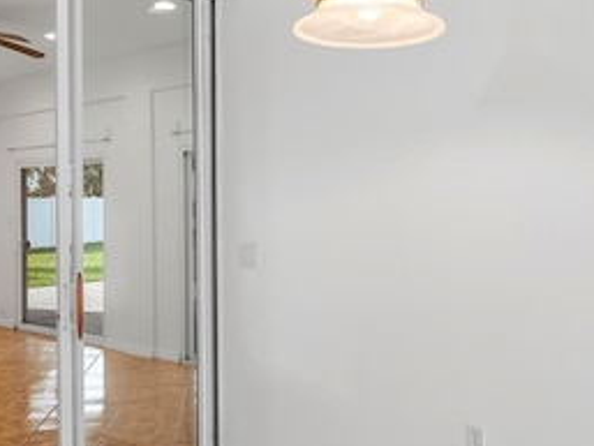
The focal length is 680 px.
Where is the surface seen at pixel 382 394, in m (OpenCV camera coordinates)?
(0.38, 0.75, 2.97)

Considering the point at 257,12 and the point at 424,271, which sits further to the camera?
the point at 257,12

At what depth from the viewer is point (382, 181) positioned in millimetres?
2936

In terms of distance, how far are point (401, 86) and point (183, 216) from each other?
128 cm

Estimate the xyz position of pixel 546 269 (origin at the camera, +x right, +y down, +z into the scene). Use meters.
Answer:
(0.93, 0.17, 2.50)

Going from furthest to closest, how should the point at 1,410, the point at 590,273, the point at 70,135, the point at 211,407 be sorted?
the point at 1,410, the point at 211,407, the point at 70,135, the point at 590,273

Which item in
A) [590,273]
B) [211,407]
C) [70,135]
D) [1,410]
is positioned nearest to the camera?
[590,273]

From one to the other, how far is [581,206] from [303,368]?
58.7 inches

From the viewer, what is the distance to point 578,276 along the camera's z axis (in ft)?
7.97

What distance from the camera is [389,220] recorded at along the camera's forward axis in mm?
2915

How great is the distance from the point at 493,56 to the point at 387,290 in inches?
41.4

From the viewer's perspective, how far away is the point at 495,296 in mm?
2624

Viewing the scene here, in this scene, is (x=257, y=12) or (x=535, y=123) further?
(x=257, y=12)

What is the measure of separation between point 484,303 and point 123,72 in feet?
6.27

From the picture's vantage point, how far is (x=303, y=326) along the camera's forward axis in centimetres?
324

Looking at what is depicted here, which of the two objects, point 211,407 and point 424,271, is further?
point 211,407

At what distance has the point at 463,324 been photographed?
2.72m

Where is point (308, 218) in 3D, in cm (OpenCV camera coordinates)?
(6, -2, 320)

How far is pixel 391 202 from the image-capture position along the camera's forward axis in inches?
114

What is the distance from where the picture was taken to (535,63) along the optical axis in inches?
99.2

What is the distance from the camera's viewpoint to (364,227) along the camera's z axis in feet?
9.85

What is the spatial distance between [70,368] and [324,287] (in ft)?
3.77

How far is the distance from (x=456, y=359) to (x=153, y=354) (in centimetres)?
147
